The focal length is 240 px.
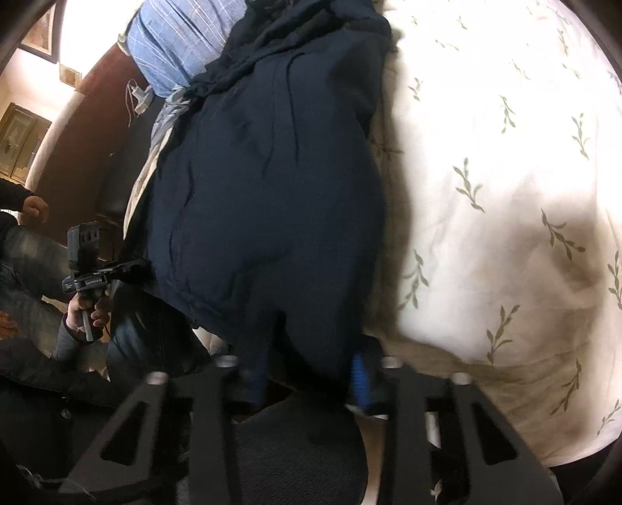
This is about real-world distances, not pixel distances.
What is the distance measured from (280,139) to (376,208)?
0.09m

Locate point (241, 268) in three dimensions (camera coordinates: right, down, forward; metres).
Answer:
(-0.047, 0.009, 0.165)

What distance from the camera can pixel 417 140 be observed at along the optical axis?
0.10 m

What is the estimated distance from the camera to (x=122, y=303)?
0.34m

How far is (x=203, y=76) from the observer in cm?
33.3

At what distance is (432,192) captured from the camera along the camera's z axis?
95 mm

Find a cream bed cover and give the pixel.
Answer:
[505, 155]

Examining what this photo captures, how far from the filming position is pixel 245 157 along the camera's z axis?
174 mm

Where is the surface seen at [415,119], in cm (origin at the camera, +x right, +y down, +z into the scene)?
(5.7, -7.2, 10.2)

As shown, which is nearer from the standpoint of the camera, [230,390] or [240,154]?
[230,390]

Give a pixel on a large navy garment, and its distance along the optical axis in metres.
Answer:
(253,194), 0.161 metres

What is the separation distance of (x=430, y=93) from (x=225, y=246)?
174 mm

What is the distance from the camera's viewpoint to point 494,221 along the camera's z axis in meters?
0.08

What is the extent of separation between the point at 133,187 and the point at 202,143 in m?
0.47

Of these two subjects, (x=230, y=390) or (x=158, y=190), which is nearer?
(x=230, y=390)

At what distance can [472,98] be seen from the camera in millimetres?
81

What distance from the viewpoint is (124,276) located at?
29.2 cm

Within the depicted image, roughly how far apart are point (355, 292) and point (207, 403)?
6.3cm
